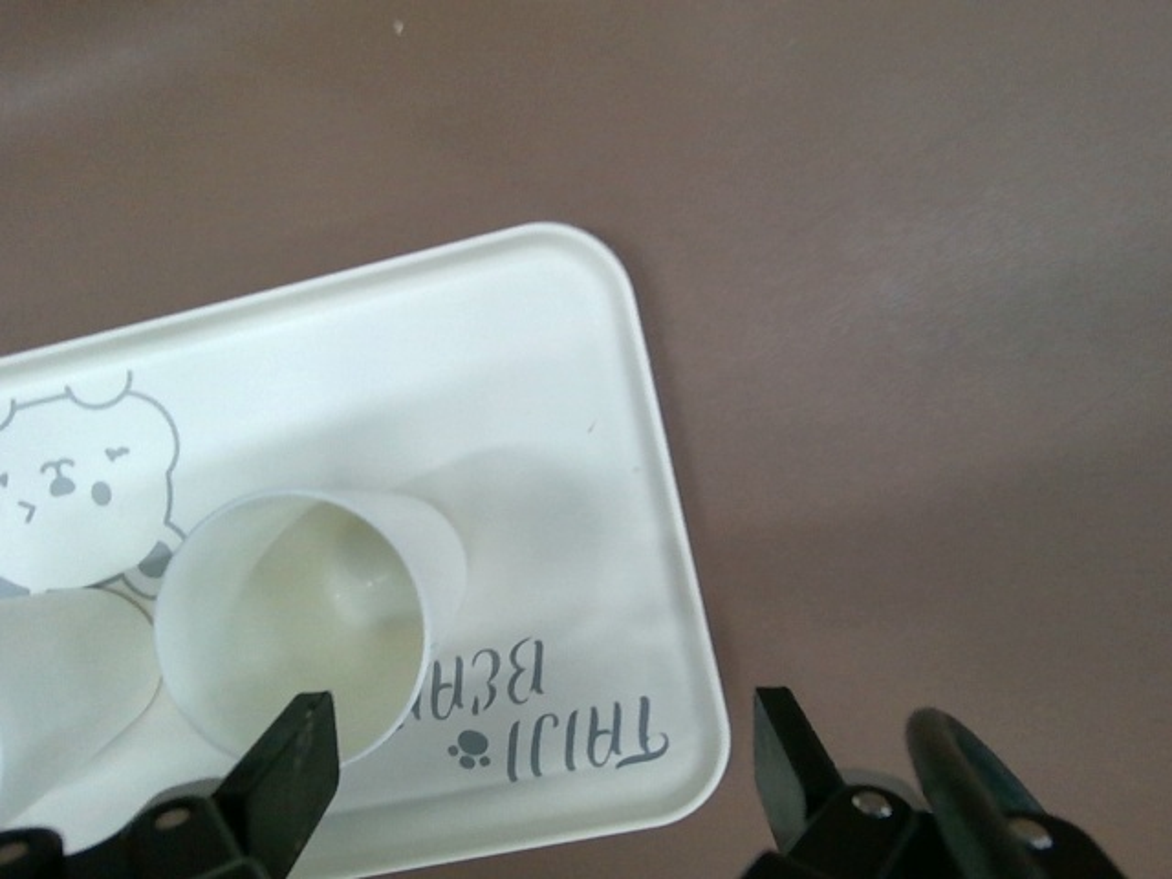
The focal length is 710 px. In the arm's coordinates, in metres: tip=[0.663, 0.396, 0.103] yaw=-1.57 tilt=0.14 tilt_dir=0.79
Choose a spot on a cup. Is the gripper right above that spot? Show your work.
Cup: at (299, 590)
Spot straight below the gripper: (586, 597)
Gap right in the image ≈ -0.099 m
Gap up in the image ≈ 0.007 m
Image right, in the arm's axes = (cos(yaw), sin(yaw)) = (cos(-1.57), sin(-1.57)) = (0.001, -1.000)
Image up, in the arm's axes = (-sin(yaw), cos(yaw)) = (1.000, 0.001)
Move = gap right × image right + gap up × image up = -0.099 × (0.001, -1.000) + 0.007 × (1.000, 0.001) = (0.007, 0.099) m
Goal = tip + move = (0.663, 0.396) + (0.007, 0.099) = (0.670, 0.495) m
Length of the move = √(0.007² + 0.099²) = 0.099 m
Lined up (within 0.02 m)? 0.099 ≥ 0.02, so no
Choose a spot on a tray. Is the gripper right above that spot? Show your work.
Tray: at (469, 376)
Spot straight below the gripper: (586, 597)
Gap right in the image ≈ -0.043 m
Gap up in the image ≈ 0.083 m
Image right, in the arm's axes = (cos(yaw), sin(yaw)) = (cos(-1.57), sin(-1.57)) = (0.001, -1.000)
Image up, in the arm's axes = (-sin(yaw), cos(yaw)) = (1.000, 0.001)
Move = gap right × image right + gap up × image up = -0.043 × (0.001, -1.000) + 0.083 × (1.000, 0.001) = (0.083, 0.043) m
Goal = tip + move = (0.663, 0.396) + (0.083, 0.043) = (0.746, 0.439) m
Length of the move = √(0.083² + 0.043²) = 0.093 m
Lined up (within 0.02 m)? 0.093 ≥ 0.02, so no
